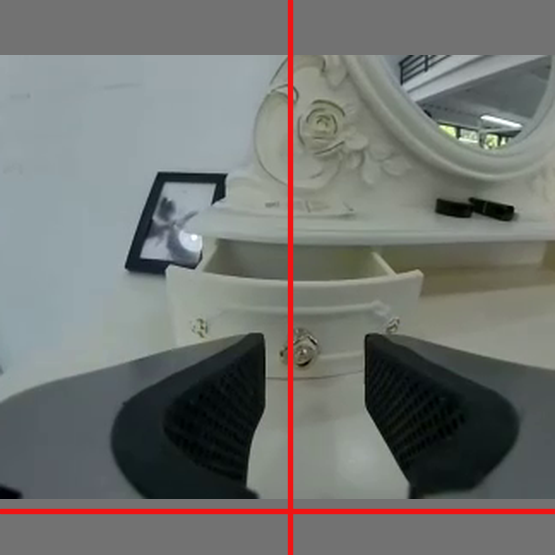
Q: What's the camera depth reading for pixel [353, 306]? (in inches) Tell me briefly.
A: I'd say 6.3 inches.
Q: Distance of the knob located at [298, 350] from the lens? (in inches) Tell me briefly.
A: Estimated at 6.3 inches.
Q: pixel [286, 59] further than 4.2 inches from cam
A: Yes.
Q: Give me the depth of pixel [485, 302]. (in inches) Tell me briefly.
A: Looks like 10.2 inches.
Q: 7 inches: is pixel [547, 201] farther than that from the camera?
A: Yes.
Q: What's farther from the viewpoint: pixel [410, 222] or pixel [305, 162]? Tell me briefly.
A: Pixel [305, 162], I'd say.
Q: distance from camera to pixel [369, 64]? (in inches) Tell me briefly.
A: 8.8 inches from the camera.
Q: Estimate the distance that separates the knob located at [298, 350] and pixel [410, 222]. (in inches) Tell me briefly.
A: Straight line: 7.0 inches.
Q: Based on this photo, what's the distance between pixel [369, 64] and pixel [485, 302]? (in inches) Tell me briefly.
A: I get 12.8 inches.
